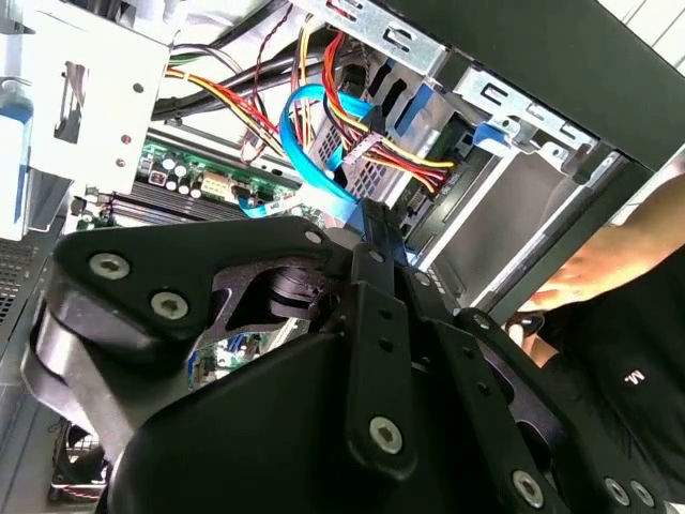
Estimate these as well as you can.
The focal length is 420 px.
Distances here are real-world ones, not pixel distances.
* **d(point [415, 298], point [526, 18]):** 10.6 cm
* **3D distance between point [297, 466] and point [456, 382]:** 3.7 cm
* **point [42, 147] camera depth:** 14.8 cm
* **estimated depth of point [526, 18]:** 14.4 cm
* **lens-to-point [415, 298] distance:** 11.7 cm
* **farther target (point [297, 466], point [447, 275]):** Point [447, 275]
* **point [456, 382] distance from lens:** 8.4 cm
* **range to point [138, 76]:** 14.0 cm
